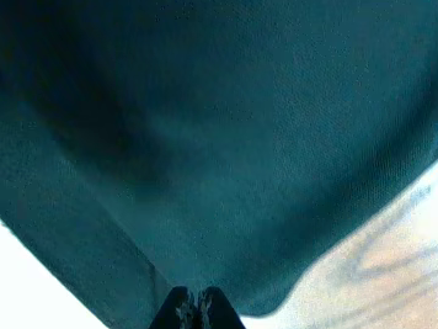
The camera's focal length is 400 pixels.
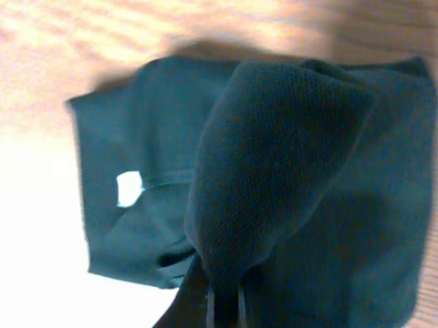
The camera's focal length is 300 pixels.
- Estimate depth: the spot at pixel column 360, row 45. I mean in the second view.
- 19.7 cm
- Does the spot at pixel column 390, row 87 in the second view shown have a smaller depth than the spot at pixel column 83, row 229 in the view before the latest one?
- nope
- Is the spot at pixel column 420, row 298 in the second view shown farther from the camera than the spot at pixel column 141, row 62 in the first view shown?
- yep
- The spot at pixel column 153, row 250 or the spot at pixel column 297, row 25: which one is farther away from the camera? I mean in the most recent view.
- the spot at pixel column 153, row 250
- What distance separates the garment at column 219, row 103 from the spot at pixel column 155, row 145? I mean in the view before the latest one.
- 3.4 cm
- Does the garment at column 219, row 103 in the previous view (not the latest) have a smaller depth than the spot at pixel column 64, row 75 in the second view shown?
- yep
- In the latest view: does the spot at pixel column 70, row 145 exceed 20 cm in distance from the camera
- yep
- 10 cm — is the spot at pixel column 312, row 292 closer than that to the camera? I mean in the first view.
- nope
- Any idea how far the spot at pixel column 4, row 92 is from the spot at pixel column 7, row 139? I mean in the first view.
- 1.7 cm
